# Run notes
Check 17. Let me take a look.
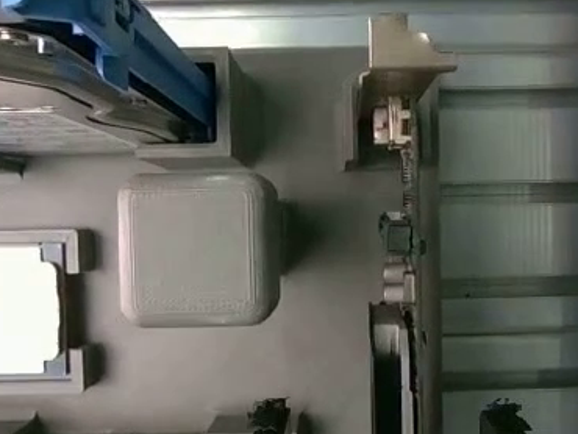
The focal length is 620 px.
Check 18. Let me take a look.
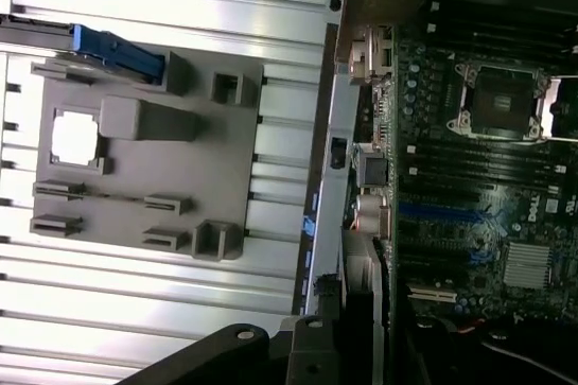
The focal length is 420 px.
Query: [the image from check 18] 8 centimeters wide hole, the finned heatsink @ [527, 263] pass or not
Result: Yes.
